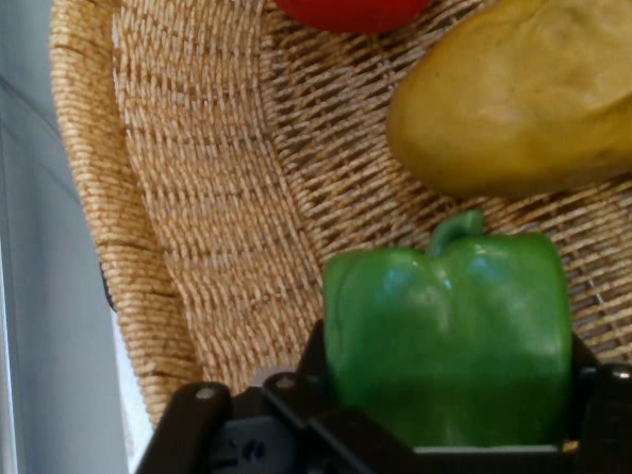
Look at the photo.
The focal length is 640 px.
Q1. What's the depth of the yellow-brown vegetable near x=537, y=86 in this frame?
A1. 165 mm

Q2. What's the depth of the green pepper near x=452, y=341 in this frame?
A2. 145 mm

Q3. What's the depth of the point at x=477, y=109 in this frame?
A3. 171 mm

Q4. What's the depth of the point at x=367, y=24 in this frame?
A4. 226 mm

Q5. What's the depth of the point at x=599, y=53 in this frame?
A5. 162 mm

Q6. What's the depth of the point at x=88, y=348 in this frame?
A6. 544 mm

